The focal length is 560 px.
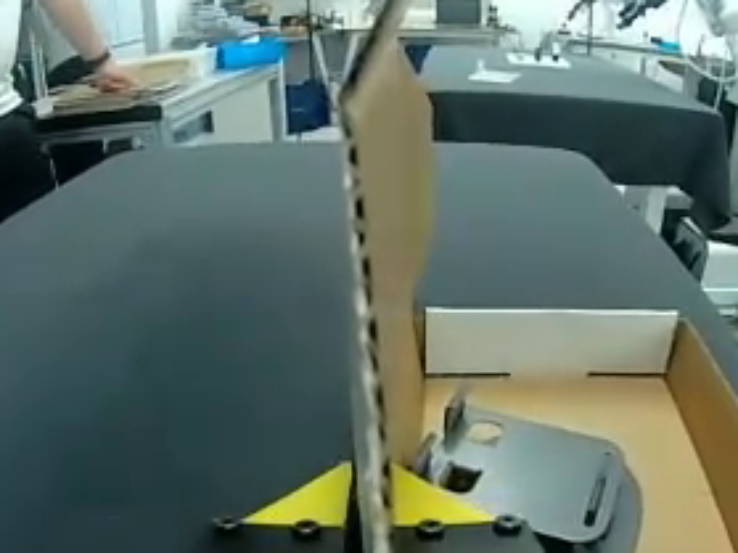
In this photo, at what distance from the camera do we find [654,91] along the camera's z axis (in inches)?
48.66

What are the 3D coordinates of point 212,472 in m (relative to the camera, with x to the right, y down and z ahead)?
(-0.073, 0.092, 0.242)

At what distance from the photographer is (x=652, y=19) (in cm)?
339.1

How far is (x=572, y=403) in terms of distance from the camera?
0.871 ft

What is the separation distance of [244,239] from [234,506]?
0.289 m

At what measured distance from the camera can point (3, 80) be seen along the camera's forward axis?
102.5 cm

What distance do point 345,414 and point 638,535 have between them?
0.156 metres

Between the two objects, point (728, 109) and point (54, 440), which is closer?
point (54, 440)

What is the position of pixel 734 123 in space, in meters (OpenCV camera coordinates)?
(1.332, -0.558, 1.664)

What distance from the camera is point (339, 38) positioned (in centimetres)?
413.7

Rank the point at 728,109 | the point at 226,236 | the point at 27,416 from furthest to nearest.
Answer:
the point at 728,109 → the point at 226,236 → the point at 27,416

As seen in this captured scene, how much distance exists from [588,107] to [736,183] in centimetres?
101.8

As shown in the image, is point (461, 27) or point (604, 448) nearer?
point (604, 448)

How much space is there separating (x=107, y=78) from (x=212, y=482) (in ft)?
4.604

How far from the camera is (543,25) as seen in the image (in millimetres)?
4005

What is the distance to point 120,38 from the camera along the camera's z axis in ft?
11.952

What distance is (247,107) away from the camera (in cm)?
340.0

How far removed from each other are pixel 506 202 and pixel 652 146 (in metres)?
0.787

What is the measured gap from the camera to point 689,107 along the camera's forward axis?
3.512ft

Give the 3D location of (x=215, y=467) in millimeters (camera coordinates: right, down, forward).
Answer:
(-72, 90, 246)

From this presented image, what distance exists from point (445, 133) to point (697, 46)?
3450 millimetres

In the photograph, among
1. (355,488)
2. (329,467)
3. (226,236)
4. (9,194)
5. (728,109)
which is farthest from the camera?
(728,109)

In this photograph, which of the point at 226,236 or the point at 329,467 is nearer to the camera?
the point at 329,467
